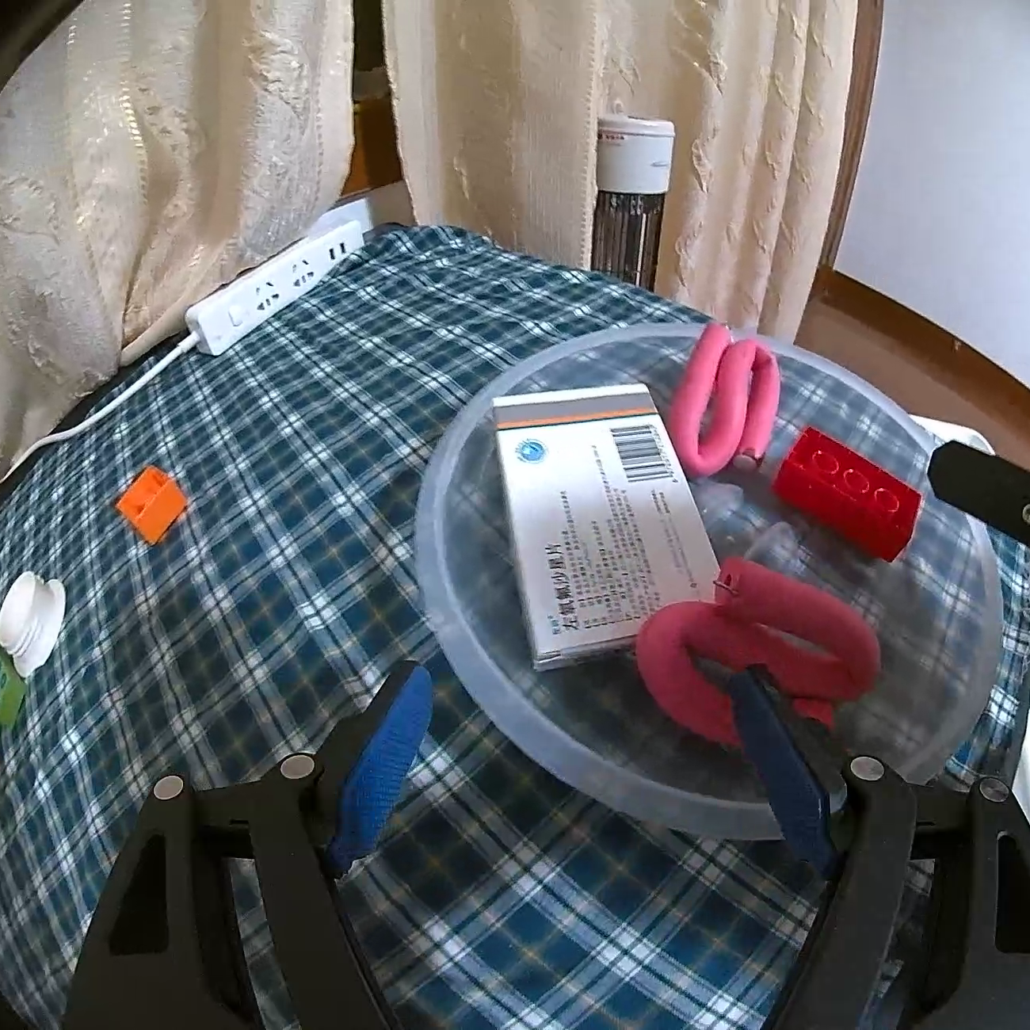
Query: Were the wrist camera rolled upside down about its lens axis, would the tower heater show up to the left or right of the power strip?
Result: Left.
Query: Reading the image from its right edge, does the tower heater come later than the red brick at (848, 496)?
Result: Yes.
Query: If this photo were flipped horizontally, which side of the power strip would the folded pink curler appear on, left or right?
Result: Left.
Query: Suppose the wrist-camera picture is spun 180 degrees. Of the folded pink curler or the tower heater, which ends up closer to the image's bottom?
Result: The tower heater.
